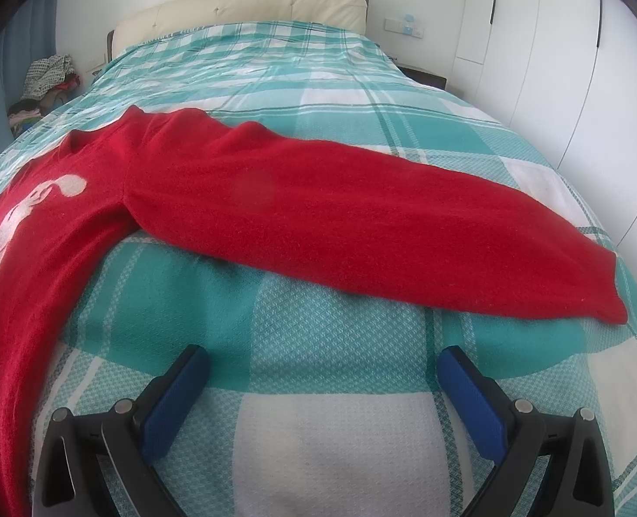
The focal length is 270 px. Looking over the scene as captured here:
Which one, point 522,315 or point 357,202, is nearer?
point 522,315

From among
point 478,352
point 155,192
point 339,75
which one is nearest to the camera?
point 478,352

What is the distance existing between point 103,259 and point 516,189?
0.272m

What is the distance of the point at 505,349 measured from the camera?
0.094 m

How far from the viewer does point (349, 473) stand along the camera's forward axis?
0.063 m

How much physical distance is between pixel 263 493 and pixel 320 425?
3.0 centimetres

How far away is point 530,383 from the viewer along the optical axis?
8.0cm

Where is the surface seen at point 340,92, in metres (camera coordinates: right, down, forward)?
(0.027, -0.215, 0.298)

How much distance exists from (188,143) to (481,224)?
8.98 inches

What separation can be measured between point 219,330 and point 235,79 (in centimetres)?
52.3

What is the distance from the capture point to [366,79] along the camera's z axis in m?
0.391

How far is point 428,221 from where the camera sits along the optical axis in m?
0.132

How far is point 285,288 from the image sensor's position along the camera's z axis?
0.114 metres

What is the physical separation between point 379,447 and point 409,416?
0.015 m

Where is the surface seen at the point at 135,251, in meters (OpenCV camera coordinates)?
(-0.101, -0.005, 0.124)

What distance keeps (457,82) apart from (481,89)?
320 mm

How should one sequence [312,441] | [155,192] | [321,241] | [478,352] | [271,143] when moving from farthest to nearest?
1. [271,143]
2. [155,192]
3. [321,241]
4. [478,352]
5. [312,441]

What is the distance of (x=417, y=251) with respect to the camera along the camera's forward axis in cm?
12.1

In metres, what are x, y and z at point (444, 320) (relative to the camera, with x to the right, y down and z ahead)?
(0.054, 0.027, 0.105)

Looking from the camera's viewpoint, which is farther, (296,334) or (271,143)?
(271,143)

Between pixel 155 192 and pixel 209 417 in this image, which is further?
pixel 155 192

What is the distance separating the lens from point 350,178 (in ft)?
0.528

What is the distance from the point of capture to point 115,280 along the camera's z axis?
0.355 feet
